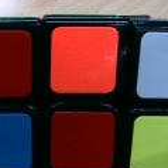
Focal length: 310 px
Measured point to point, the cube at <85, 137> and point <88, 103> are 0.9 centimeters apart.
From where the picture was taken, the cube at <85, 137> is about 7.7 centimeters away.
The Euclidean distance from point <96, 141> to point <44, 146> measures 1.3 centimeters.
distance from point <137, 48> to point <103, 65> is roughly 0.9 centimeters
The distance between the lens and point <137, 48> is 7.4 centimeters.
